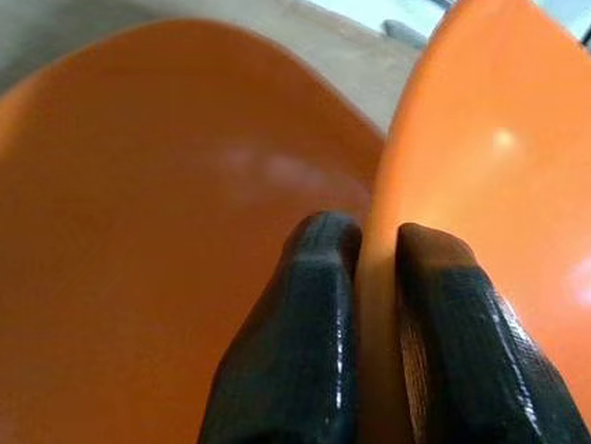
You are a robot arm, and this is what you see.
In this image, which is closer: the surface at <300, 334> or the surface at <25, 90>?
Answer: The surface at <300, 334>.
Camera distance of the surface at <522, 353>? [millimeters]
Answer: 62 mm.
Quick one: depth of the surface at <296, 17>? [millimeters]
Answer: 294 mm.
Would you say the surface at <362, 327> sits under 40 mm away from the camera? (yes/no)
Answer: No.
Find the distance between the surface at <282, 2> and the camera. [millimeters]
Answer: 296 mm.
What depth would a depth sensor at the camera report for the surface at <304, 332>? [millimeters]
Answer: 63 mm.
